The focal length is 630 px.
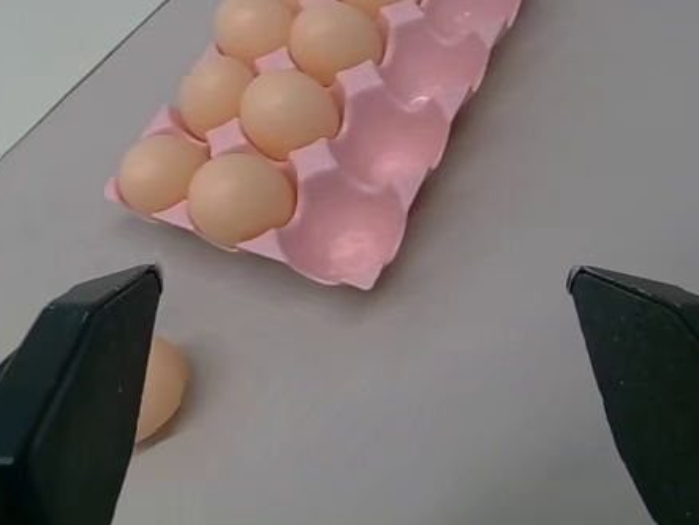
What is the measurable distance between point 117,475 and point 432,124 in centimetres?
20.9

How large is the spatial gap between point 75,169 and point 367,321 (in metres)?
0.19

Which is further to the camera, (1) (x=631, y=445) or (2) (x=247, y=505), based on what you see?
(2) (x=247, y=505)

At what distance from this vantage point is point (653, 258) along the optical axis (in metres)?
0.23

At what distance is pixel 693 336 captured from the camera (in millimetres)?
75

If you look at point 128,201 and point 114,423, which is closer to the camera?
point 114,423

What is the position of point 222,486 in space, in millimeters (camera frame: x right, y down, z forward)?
(-44, 78, 216)

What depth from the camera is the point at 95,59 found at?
0.38m

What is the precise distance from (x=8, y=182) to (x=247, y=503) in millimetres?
230

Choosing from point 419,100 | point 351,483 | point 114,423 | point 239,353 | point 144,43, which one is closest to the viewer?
point 114,423

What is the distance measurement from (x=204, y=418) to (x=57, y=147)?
19.4 cm

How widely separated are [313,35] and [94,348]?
0.754 feet

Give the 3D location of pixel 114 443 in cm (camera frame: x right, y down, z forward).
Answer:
(-3.1, 2.4, 8.0)

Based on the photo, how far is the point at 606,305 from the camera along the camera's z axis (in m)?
0.10

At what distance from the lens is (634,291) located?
8.8 cm

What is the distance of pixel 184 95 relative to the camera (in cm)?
27.7

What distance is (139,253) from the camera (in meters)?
0.28

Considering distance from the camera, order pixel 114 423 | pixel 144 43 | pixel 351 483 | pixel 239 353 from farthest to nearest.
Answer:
pixel 144 43, pixel 239 353, pixel 351 483, pixel 114 423

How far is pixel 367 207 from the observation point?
252mm

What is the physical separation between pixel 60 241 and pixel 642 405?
0.28 meters

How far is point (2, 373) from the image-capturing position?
6.5cm

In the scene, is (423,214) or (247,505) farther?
(423,214)

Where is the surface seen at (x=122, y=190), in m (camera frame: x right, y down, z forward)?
(-0.096, -0.030, 0.257)
